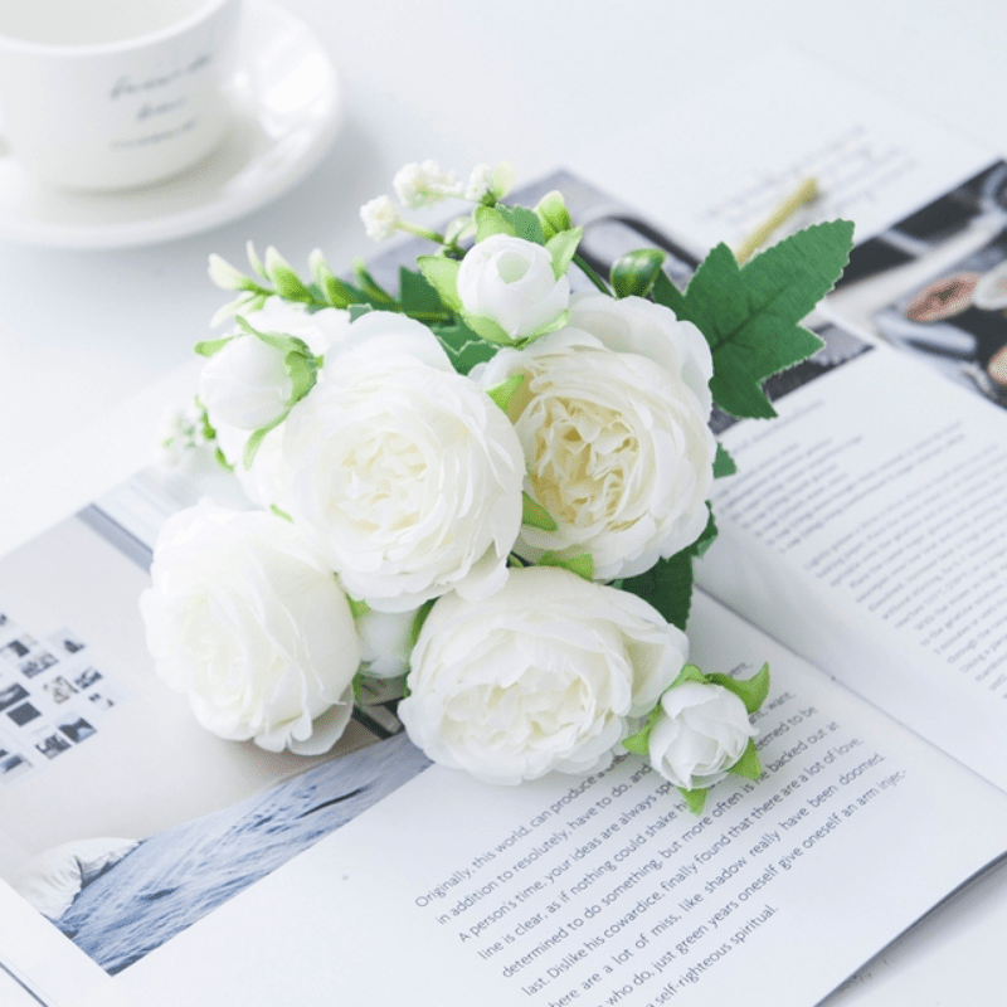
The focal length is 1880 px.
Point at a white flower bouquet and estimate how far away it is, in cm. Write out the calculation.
Pixel: (478, 495)
Opposite edges: (171, 686), (851, 233)
Apparent size = sqrt((851 - 171)^2 + (686 - 233)^2) = 817 px
Physical size: about 23.3 cm
Depth = focal length * physical size / apparent size = 1880 * 23.3 / 817 = 53.6 cm
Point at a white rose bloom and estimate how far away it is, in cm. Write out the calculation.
Pixel: (404, 468)
Opposite edges: (359, 320), (442, 592)
Apparent size = sqrt((442 - 359)^2 + (592 - 320)^2) = 284 px
Physical size: about 7.7 cm
Depth = focal length * physical size / apparent size = 1880 * 7.7 / 284 = 51.0 cm
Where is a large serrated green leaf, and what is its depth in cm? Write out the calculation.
Pixel: (762, 311)
Opposite edges: (711, 389), (835, 220)
Apparent size = sqrt((835 - 711)^2 + (389 - 220)^2) = 210 px
Physical size: about 6.5 cm
Depth = focal length * physical size / apparent size = 1880 * 6.5 / 210 = 58.2 cm
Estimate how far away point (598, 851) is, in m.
0.562
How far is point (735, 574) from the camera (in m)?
0.641
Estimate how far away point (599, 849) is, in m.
0.562
